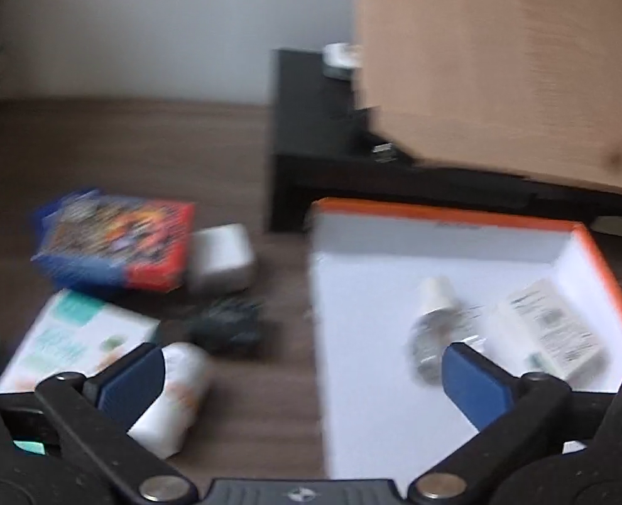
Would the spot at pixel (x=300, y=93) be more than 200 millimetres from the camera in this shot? Yes.
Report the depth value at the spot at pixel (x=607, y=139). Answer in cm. Roughly 35.1 centimetres.
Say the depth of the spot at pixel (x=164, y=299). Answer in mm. Roughly 305 millimetres.
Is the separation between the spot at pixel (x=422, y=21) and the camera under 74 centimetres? Yes.
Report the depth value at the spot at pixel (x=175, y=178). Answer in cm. Roughly 39.5 centimetres.
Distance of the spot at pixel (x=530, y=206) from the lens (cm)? Roughly 35.9 centimetres.
